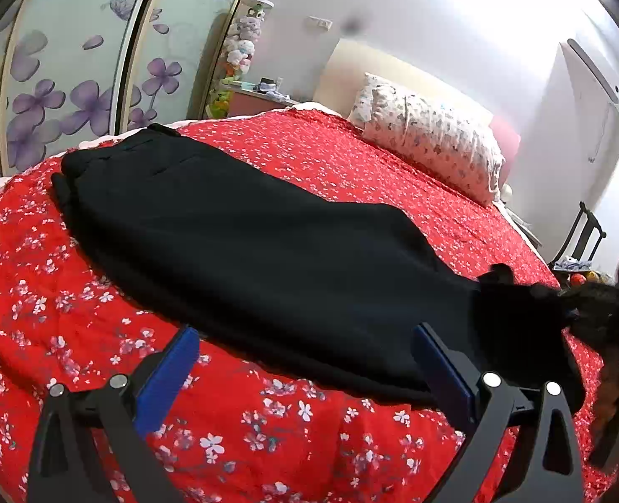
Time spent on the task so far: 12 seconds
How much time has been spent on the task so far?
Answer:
12 seconds
Which one is closer up, the floral pillow seen at (x=428, y=137) or the red floral bedspread seen at (x=265, y=442)?
Answer:
red floral bedspread
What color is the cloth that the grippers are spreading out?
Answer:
Black
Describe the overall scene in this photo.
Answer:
Robot grippers are in a bedroom, working with a dark piece of fabric laid across a bed with a patterned cover. Pillows rest near the headboard, and sliding doors decorated with purple flowers stand on the left. A chair is partly visible on the right.
From where the camera stands, is point (x=282, y=103) or point (x=357, y=291) closer?
Answer:
point (x=357, y=291)
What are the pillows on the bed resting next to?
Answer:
The pillows are resting next to the headboard.
